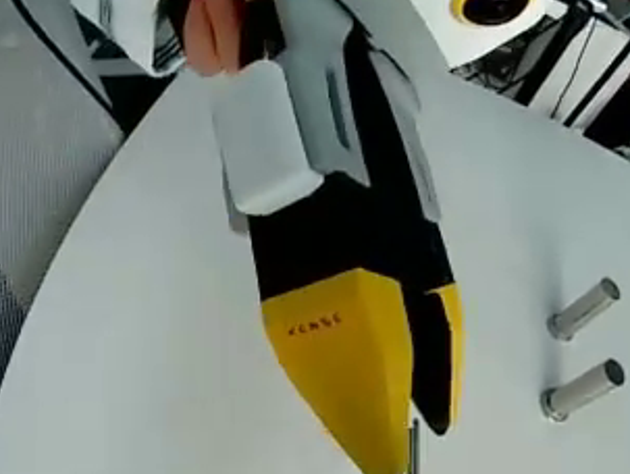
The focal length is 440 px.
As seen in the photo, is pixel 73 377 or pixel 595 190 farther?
pixel 595 190

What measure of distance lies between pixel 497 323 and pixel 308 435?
0.166m

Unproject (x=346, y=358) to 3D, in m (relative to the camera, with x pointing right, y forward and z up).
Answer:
(0.006, 0.092, -0.026)

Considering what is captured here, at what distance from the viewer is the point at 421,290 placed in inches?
4.89

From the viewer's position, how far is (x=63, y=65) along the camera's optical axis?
28.2 cm

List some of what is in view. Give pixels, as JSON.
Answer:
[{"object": "held cotter pin", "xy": [410, 468]}]

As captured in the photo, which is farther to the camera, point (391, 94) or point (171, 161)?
point (171, 161)

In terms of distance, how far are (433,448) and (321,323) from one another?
187 millimetres

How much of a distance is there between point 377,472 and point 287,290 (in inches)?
1.83

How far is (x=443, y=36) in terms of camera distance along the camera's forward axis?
13.0cm

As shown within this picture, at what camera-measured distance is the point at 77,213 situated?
0.308m

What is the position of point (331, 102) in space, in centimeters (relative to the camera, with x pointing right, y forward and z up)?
(0.3, 10.2, 3.2)

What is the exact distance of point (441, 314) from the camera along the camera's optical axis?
12.3 cm

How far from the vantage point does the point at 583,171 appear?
48.5cm

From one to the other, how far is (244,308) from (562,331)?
0.239 meters

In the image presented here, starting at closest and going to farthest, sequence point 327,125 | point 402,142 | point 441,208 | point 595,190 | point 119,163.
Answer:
1. point 327,125
2. point 402,142
3. point 119,163
4. point 441,208
5. point 595,190

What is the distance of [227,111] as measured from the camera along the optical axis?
100 mm

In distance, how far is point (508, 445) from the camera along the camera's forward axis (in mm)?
240
